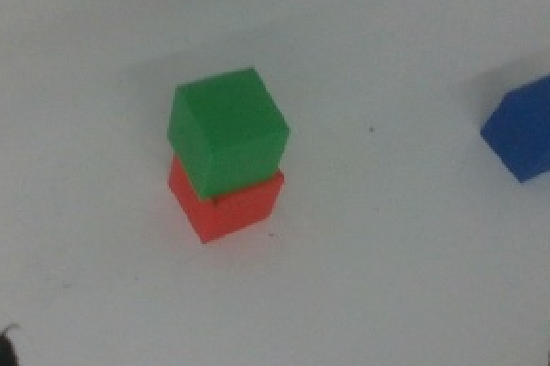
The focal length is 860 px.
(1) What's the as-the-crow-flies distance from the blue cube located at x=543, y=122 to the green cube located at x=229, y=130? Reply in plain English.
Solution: A straight line from the blue cube located at x=543, y=122 to the green cube located at x=229, y=130 would be 22.7 cm long.
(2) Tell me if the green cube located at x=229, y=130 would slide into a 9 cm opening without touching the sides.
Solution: yep
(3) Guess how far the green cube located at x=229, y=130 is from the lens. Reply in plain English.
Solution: The estimated depth of the green cube located at x=229, y=130 from the camera is 46.9 cm.
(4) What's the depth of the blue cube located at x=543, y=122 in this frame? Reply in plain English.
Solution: The blue cube located at x=543, y=122 appears at a camera distance of 57.1 cm.
